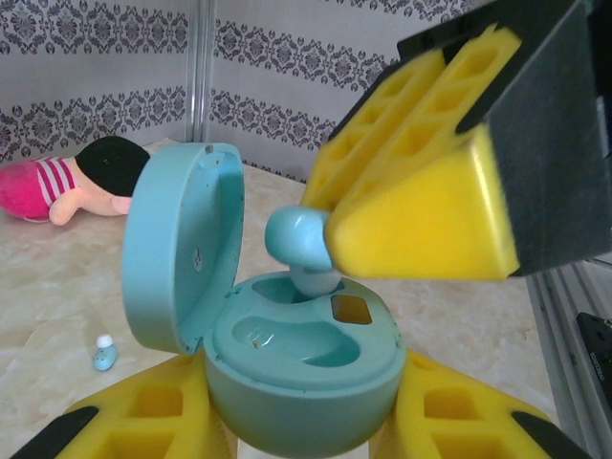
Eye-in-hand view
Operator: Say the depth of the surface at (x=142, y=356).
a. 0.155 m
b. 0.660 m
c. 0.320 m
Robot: c
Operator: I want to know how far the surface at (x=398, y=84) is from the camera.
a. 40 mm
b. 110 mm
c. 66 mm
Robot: b
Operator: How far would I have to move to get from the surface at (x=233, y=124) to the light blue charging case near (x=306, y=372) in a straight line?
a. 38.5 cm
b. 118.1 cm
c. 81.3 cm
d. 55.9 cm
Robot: c
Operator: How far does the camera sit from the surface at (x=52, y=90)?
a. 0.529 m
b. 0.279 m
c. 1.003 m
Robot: a
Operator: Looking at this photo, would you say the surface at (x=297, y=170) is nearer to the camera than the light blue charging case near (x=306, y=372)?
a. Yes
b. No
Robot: b
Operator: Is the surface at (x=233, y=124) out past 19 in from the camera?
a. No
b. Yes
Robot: b
